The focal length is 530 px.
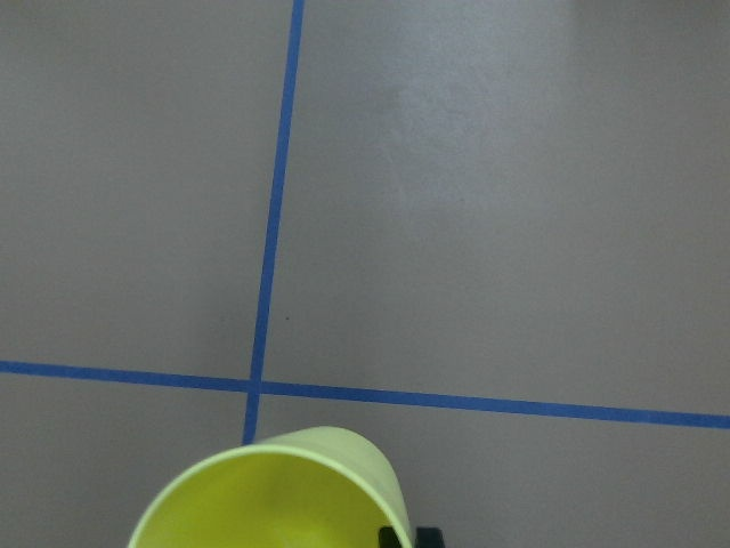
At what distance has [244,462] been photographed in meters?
0.162

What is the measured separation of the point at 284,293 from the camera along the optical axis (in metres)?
0.434

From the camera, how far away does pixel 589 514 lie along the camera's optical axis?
399mm

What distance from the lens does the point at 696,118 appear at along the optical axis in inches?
17.06

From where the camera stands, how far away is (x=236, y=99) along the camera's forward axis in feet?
1.502

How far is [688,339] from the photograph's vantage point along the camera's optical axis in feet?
1.350

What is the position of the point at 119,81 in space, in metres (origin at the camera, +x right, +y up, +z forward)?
(-0.218, 0.169, 0.466)

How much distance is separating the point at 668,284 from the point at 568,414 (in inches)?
5.16

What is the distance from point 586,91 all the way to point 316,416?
1.145 feet

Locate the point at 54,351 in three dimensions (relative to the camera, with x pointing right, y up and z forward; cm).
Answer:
(-25.9, -6.6, 43.8)

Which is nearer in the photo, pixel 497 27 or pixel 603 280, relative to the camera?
pixel 603 280

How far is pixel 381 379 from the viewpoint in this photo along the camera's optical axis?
42.1cm

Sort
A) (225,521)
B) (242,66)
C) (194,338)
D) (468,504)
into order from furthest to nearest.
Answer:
(242,66) > (194,338) > (468,504) > (225,521)

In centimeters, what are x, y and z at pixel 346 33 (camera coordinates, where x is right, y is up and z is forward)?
(-1.7, 20.9, 46.0)

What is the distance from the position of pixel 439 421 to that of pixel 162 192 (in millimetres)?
300

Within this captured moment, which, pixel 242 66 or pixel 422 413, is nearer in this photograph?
pixel 422 413

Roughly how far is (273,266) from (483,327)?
17.8cm

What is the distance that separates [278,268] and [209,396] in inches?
4.63

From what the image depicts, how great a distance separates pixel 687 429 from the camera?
40.3cm

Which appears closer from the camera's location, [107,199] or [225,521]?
[225,521]

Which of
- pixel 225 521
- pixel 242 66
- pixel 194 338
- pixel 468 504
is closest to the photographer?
pixel 225 521

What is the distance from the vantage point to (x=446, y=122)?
445mm

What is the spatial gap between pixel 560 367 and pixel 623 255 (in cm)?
10.4
